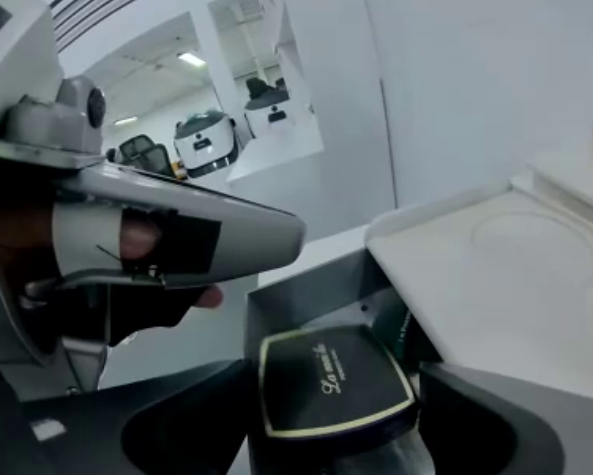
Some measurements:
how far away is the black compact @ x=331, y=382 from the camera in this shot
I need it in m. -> 0.084 meters.
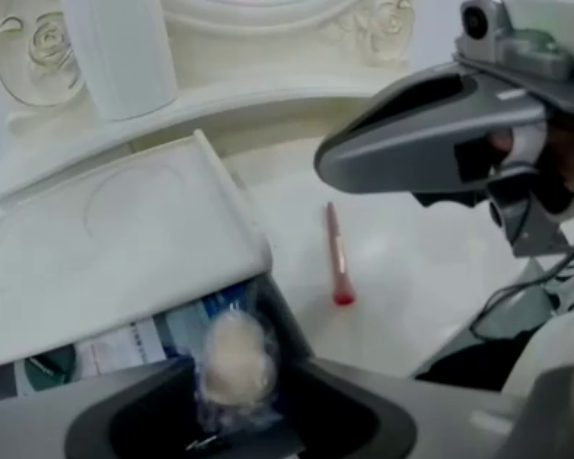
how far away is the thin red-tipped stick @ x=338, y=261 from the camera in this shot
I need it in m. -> 0.215 meters.
